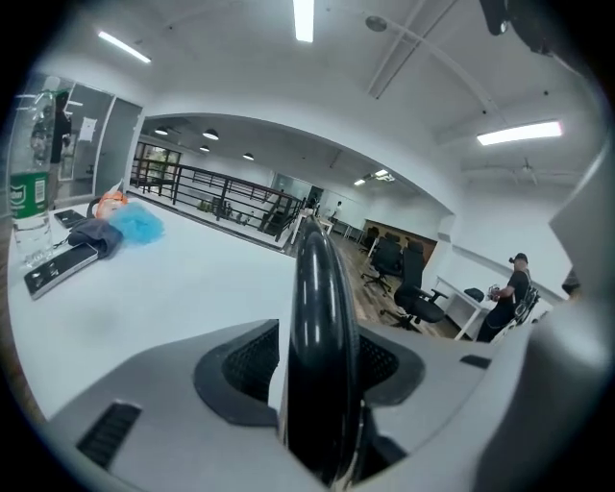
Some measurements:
can see the chair:
yes
